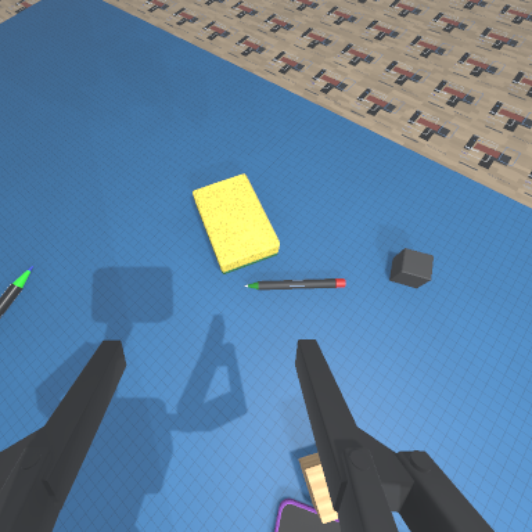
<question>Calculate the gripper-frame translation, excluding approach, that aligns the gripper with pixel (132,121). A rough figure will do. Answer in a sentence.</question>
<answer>The lateral and vertical move bringing the gripper in line with pixel (132,121) is 6 inches left and 4 inches up.</answer>
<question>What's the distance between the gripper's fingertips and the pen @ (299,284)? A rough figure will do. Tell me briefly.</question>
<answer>The pen @ (299,284) lies roughly 8 inches from the fingertips.</answer>
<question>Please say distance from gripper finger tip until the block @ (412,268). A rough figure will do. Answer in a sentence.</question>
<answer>The distance from the fingertips to the block @ (412,268) is 10 inches.</answer>
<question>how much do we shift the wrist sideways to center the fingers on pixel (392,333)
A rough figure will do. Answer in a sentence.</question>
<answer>The side offset from the fingertips to pixel (392,333) works out to 7 inches right.</answer>
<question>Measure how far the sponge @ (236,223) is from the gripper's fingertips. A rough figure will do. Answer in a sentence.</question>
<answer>From the end effector fingertips to the sponge @ (236,223) it is 9 inches.</answer>
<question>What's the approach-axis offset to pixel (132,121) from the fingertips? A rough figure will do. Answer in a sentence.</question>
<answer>Along the tool axis, pixel (132,121) sits beyond the tool tip by 16 inches.</answer>
